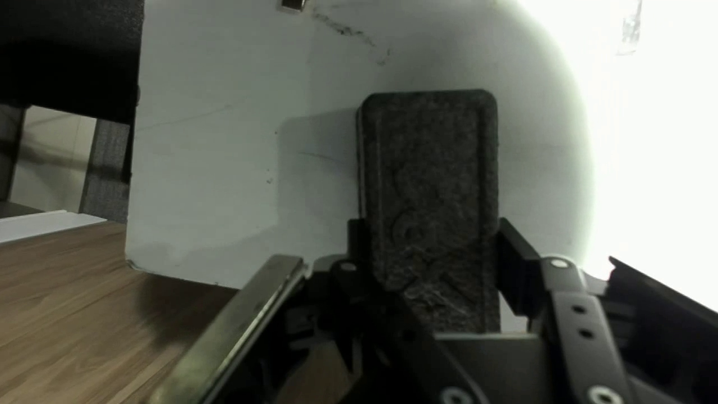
Prompt: Between the eraser at x=432, y=169 and point x=196, y=207, what's the distance? Round it.
Response: About 12 cm.

Prompt: Now determine: the eraser at x=432, y=169 or point x=423, y=42, which is farther from the camera?
Response: Point x=423, y=42.

Prompt: How far is point x=483, y=318 from where the picture was taken? Round it.
Response: About 16 cm.

Prompt: Less than 30 cm from the camera: is that where point x=249, y=137 is? Write 1 for yes and 0 for no.
Response: 1

Prompt: Find out if point x=196, y=207 is farther than 30 cm from the camera
Write 1 for yes and 0 for no.
Response: 0

Prompt: I need to know: is point x=369, y=24 over 30 cm from the camera? Write 1 for yes and 0 for no.
Response: 0

Prompt: Guess how far point x=253, y=82 is from the lens. Round it.
Response: About 19 cm.

Prompt: So how far away from us is point x=155, y=151 in this picture? Round it.
Response: About 20 cm.

